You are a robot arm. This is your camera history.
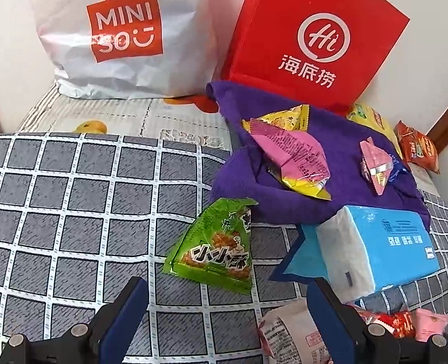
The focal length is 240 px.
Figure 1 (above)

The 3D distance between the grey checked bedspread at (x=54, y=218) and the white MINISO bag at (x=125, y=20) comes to 23 cm.
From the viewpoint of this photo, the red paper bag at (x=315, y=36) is 30 cm away.
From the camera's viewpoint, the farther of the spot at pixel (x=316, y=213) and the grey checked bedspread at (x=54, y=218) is the spot at pixel (x=316, y=213).
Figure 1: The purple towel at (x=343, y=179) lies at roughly 32 cm from the camera.
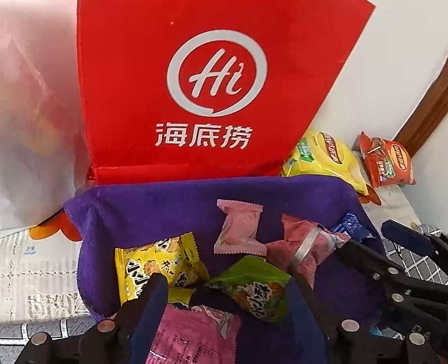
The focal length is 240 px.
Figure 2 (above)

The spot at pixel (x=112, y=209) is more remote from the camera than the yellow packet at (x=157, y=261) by 5 cm.
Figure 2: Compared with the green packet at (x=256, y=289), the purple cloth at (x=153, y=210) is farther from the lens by 6 cm.
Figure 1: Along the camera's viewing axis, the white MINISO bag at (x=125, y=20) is 23 cm out.
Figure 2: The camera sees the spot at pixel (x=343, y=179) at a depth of 36 cm.
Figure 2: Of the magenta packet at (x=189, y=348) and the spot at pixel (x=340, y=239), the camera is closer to the magenta packet at (x=189, y=348).
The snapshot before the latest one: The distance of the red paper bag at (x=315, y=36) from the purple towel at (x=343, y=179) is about 22 cm.
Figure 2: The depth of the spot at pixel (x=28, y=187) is 17 cm.
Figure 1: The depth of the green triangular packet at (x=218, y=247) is 17 cm.
